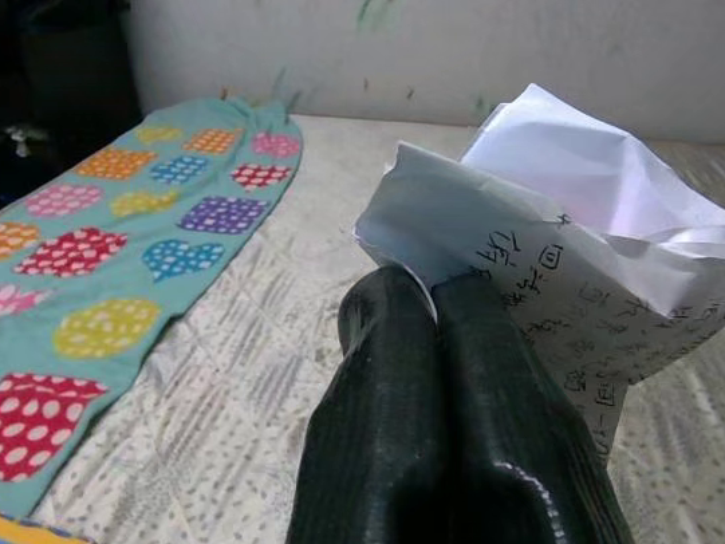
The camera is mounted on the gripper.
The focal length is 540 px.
If I drew a straight line from the surface at (x=666, y=276) to the surface at (x=122, y=386), how long would it be?
62.7cm
What's the depth to the surface at (x=59, y=381)?
62.0cm
please estimate depth for the surface at (x=709, y=319)
9.7cm
Assess if the surface at (x=184, y=347) is at a larger distance from the camera than the surface at (x=231, y=512). (Y/N)
Y
